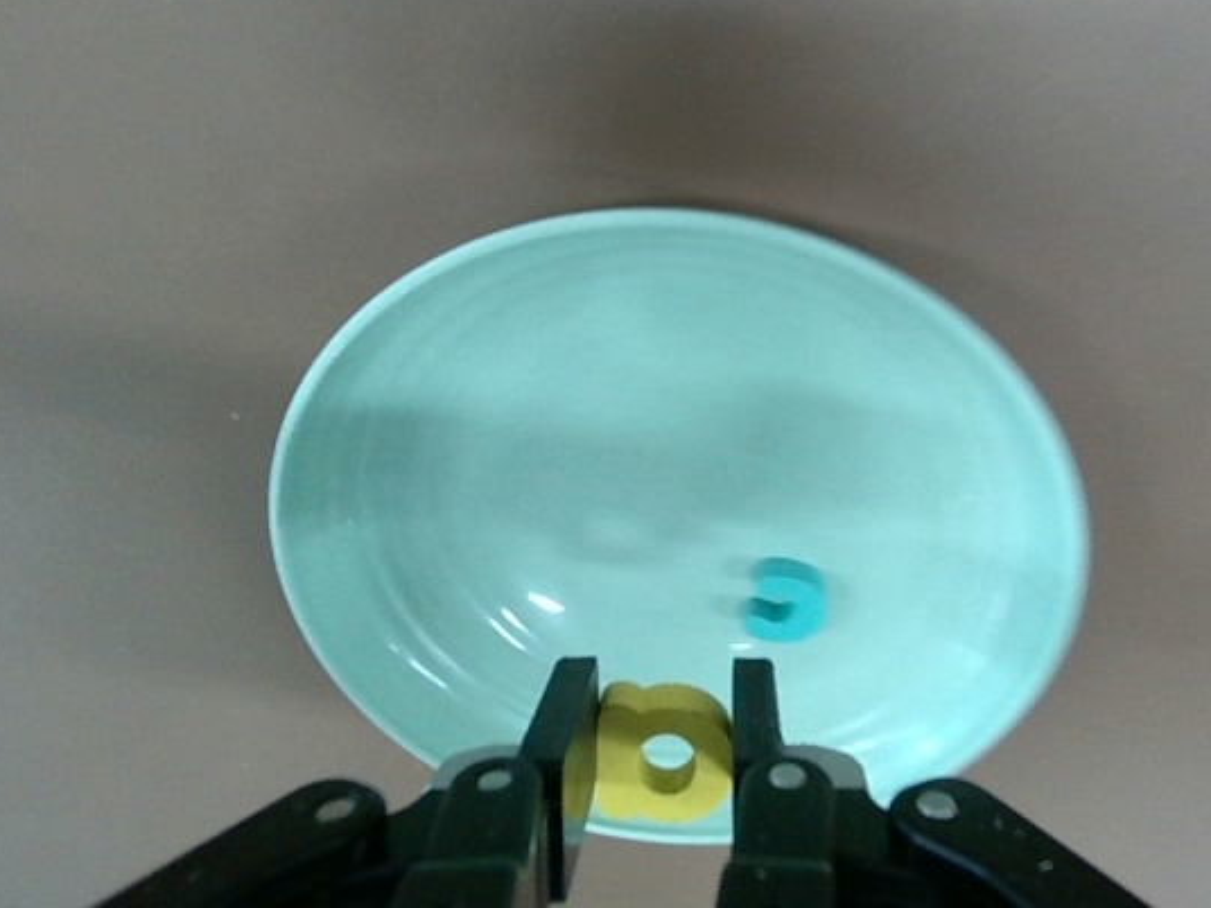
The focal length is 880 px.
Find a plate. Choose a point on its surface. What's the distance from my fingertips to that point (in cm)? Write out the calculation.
Where the fingertips would meet: at (661, 706), depth ≈ 16.4 cm
Plate: at (667, 443), depth ≈ 22.1 cm
Ahead = object depth - fingertip depth = 22.1 - 16.4 = 5.7 cm
Right of the fingertips ≈ -0.2 cm
Down from the fingertips ≈ -4.5 cm
Straight-line distance = √(ahead² + right² + down²) = √(5.7² + (-0.2)² + (-4.5)²) = 7.3 cm
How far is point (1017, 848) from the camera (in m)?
0.10
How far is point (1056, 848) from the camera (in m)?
0.10
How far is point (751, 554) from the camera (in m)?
0.24
